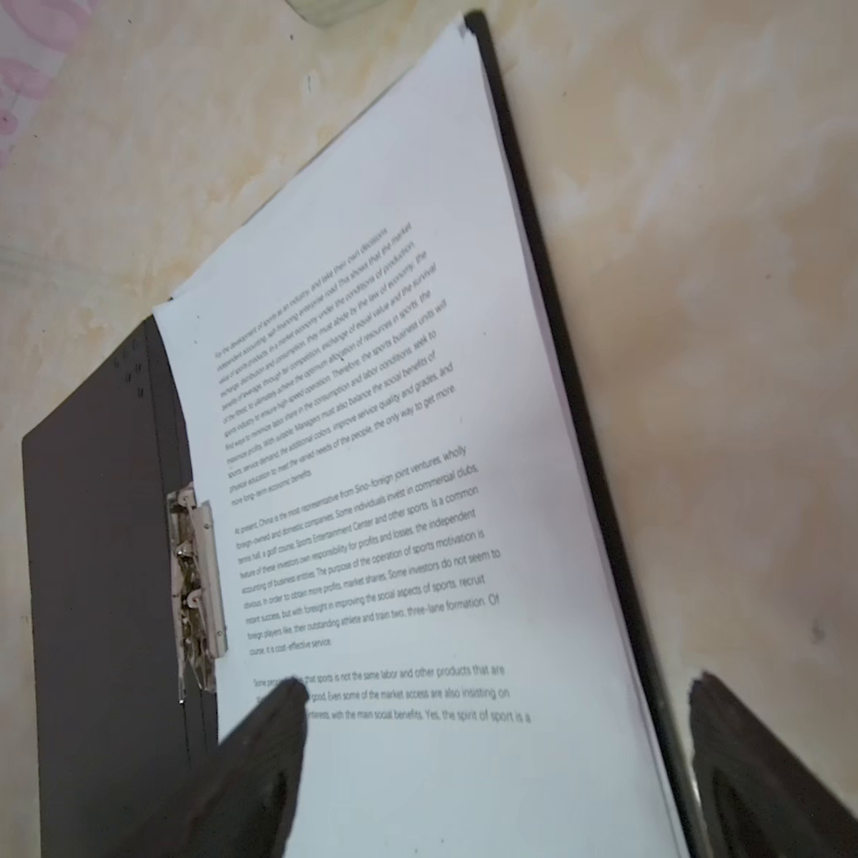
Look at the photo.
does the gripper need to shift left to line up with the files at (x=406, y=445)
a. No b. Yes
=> b. Yes
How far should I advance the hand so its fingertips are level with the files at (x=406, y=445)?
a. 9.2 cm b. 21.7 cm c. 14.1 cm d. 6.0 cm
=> a. 9.2 cm
